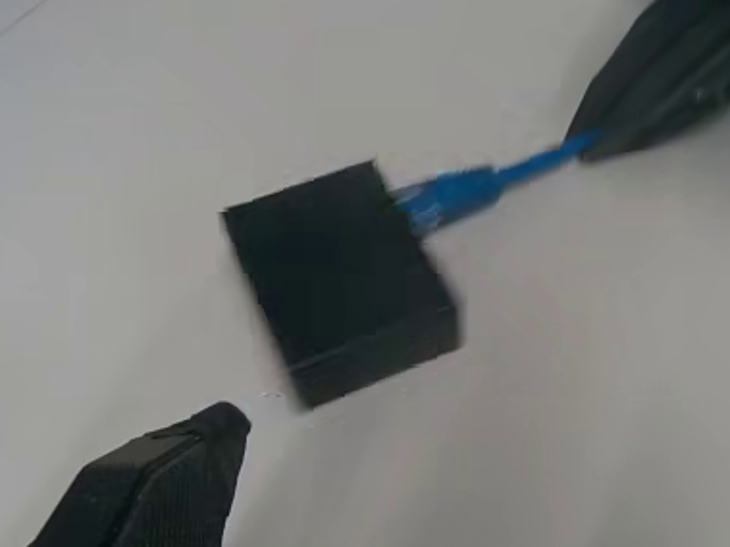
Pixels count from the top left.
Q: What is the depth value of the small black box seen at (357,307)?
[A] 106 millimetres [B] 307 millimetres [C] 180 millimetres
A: [C] 180 millimetres
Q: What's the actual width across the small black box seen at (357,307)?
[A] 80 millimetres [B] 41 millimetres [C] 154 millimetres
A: [B] 41 millimetres
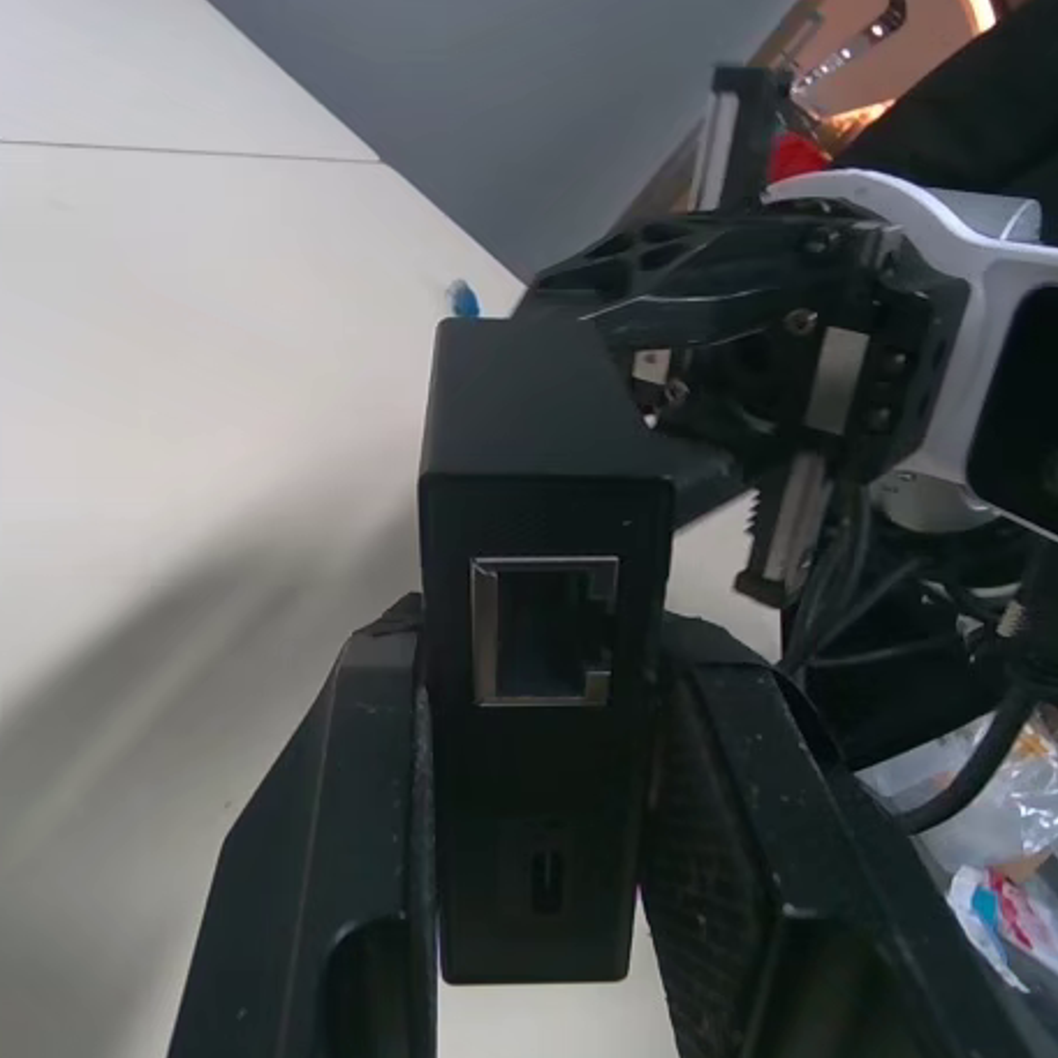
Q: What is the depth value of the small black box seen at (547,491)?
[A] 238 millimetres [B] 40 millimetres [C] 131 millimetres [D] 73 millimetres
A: [D] 73 millimetres
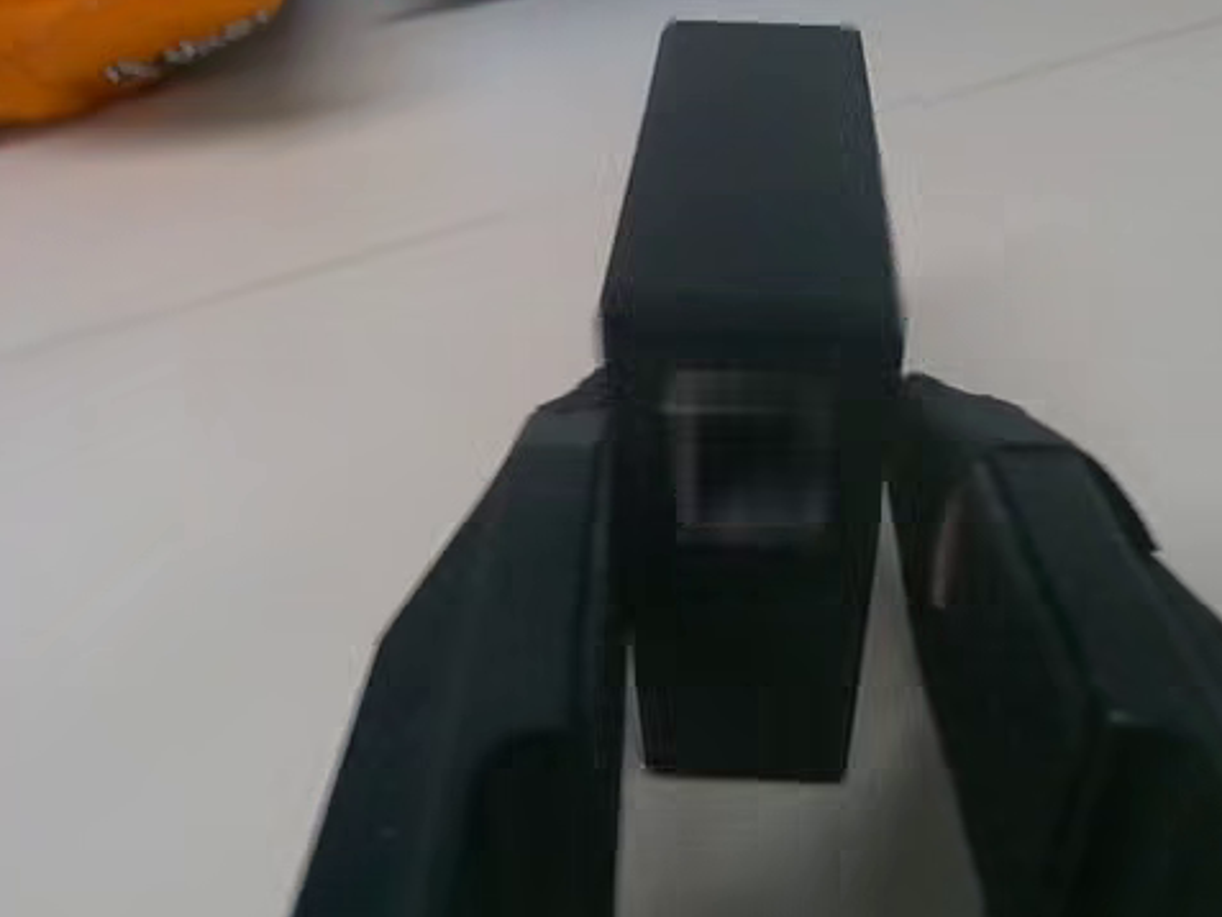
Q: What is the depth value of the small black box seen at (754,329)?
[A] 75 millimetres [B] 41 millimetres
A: [A] 75 millimetres
